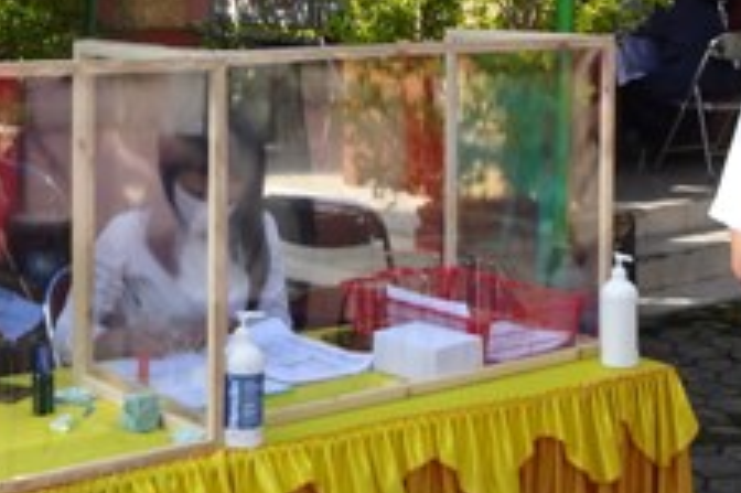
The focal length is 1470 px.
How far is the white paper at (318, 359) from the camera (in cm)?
312.5
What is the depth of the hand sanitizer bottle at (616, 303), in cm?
318.6
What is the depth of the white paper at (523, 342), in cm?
324.0
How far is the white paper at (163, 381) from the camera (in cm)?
279.9
